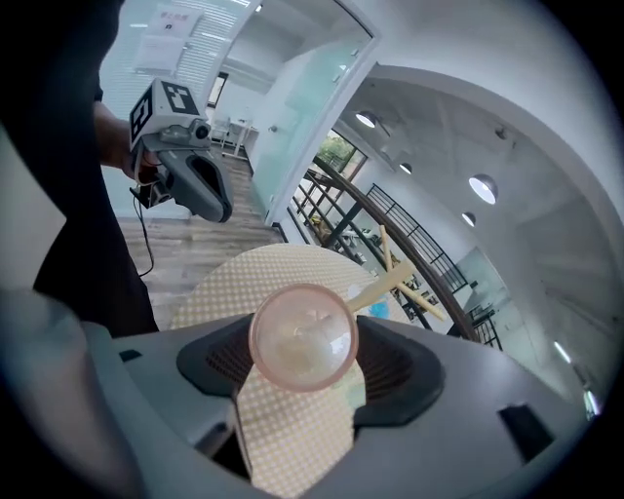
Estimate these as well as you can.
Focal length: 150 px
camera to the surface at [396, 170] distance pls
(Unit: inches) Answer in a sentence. The surface at [396, 170] has a depth from the camera of 218.9 in.
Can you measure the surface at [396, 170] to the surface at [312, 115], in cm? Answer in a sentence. A straight line from the surface at [396, 170] to the surface at [312, 115] would be 623.7 cm long.
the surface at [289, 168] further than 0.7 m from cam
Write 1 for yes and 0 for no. 1
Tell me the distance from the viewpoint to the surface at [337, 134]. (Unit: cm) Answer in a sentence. The distance between the lens and the surface at [337, 134] is 441.0 cm.
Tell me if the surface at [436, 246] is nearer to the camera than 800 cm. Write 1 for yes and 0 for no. 1
